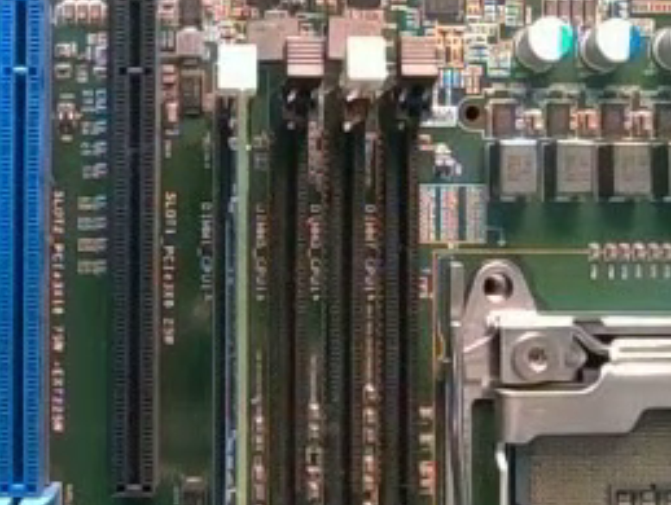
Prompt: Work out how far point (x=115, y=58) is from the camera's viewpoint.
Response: 178mm.

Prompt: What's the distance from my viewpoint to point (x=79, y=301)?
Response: 185mm.

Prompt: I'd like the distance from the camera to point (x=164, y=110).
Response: 187mm.

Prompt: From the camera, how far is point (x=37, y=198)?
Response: 176mm.

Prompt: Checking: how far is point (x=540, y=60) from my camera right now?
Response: 191mm.

